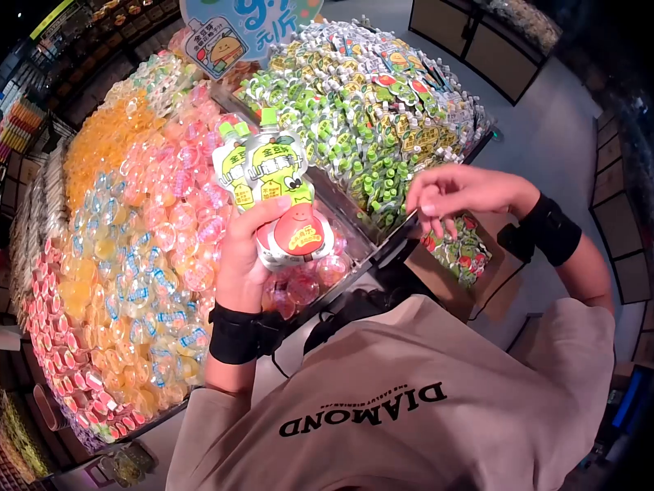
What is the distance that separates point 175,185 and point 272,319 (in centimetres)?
46.5

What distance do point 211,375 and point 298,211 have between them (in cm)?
28.7

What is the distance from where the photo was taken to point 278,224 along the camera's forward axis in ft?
0.817

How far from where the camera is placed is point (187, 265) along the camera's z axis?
51.0cm

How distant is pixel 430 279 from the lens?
0.748 m

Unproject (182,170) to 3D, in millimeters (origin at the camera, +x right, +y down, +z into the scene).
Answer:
(-369, -198, 552)

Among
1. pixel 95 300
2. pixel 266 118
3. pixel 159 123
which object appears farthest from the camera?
pixel 159 123

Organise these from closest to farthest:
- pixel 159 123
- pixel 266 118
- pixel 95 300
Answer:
pixel 266 118
pixel 95 300
pixel 159 123

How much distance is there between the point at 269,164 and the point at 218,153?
63mm

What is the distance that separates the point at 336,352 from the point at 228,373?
17.9 cm

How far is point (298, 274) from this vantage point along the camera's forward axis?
0.604 m

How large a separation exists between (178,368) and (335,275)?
1.517ft

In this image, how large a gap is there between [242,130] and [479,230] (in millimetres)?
932

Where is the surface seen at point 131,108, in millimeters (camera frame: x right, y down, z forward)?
(-786, -581, 686)

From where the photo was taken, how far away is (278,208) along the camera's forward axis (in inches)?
9.62

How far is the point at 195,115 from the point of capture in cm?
59.5

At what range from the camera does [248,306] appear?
304 mm

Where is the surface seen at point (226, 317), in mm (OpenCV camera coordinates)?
(-129, 95, 299)

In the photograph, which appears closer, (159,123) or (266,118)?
(266,118)

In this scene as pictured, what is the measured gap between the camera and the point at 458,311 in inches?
27.71

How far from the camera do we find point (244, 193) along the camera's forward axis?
0.807 ft
